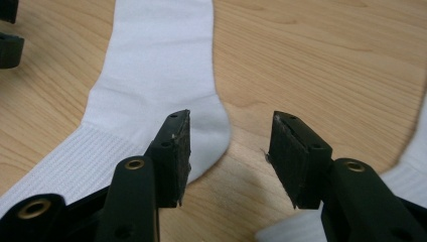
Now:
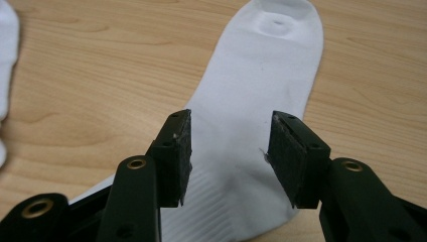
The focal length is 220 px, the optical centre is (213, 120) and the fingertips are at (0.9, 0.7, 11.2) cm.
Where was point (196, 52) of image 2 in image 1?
[405, 67]
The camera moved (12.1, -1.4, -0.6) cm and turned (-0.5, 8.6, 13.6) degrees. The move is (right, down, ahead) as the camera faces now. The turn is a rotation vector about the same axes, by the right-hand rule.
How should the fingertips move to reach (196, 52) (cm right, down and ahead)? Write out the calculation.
In image 1: (405, 67)
Lens distortion: small
Without the rotation = (405, 67) rotated by (0.5, -8.6, -13.6) degrees = (338, 35)
Disparity in x = 338 - 196 = 142 px
Pixels from centre = 338 - 213 = 125 px
Depth = (focal length * move right - pixels from centre * move ahead) / disparity = (220 * 12.1 - 125 * (-0.6)) / 142 = (2662 - (-75)) / 142 = 2737 / 142 = 19.3 cm
Right of the camera = (x - centre x) * depth / focal length = (196 - 213) * 19.3 / 220 = -1.5 cm
Down from the camera = (y - centre y) * depth / focal length = (52 - 120) * 19.3 / 220 = -6.0 cm
From the fingertips = (right, down, depth) - fingertips = (-1.5, -6.0, 19.3) - (0.9, 0.7, 11.2) = (-2.4, -6.7, 8.1) cm
If I closed now, would that point be between the fingertips? no
